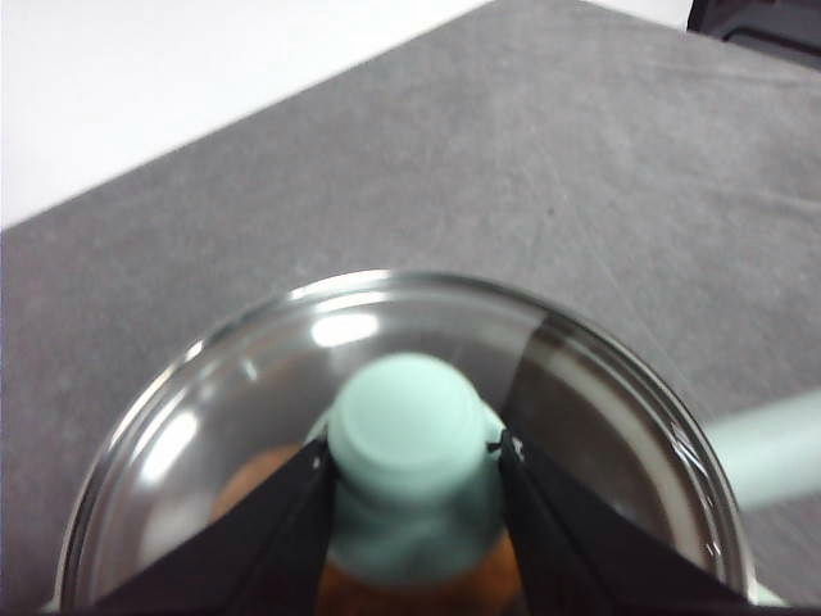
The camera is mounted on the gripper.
how far is the lid at (246, 392) in front of gripper along the direction its pointing
Round it.
=> Estimated 2 inches.
Tell me the sideways distance I'd have to cover to line up with the lid at (246, 392). Round it.
=> Roughly 2 inches to the left.
